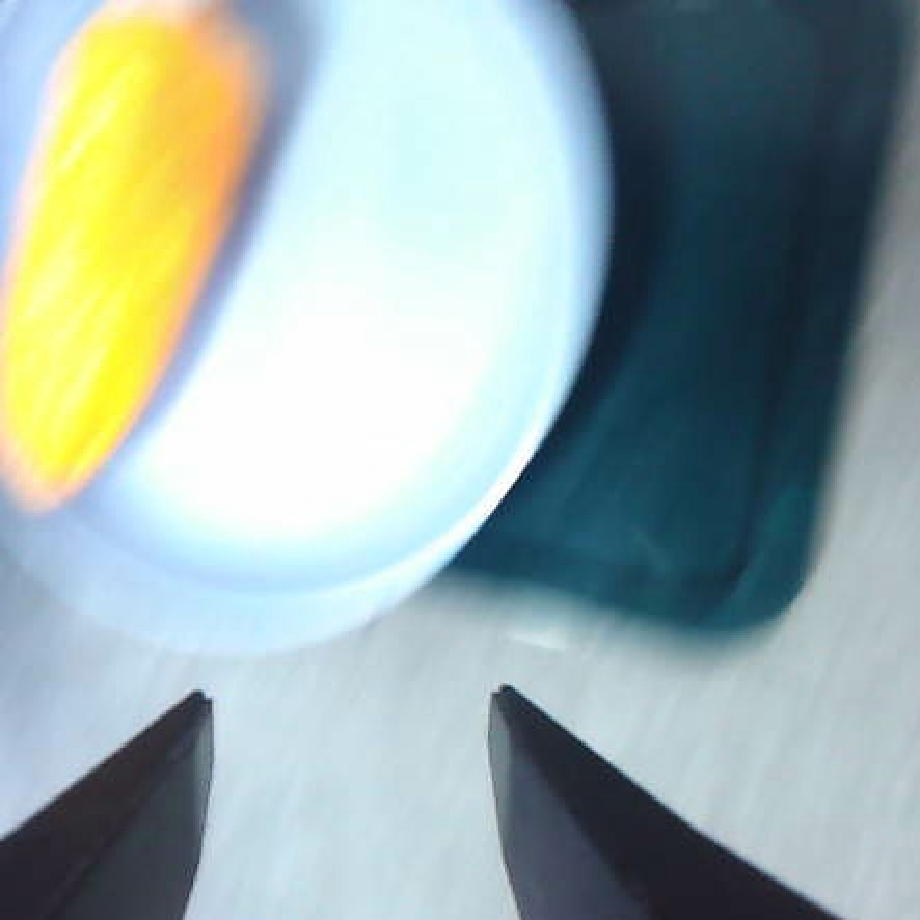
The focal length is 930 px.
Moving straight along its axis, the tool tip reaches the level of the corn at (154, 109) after 13.4 centimeters.
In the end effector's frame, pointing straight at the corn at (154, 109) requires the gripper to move up.
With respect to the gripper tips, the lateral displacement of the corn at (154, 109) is 4.6 centimeters to the left.
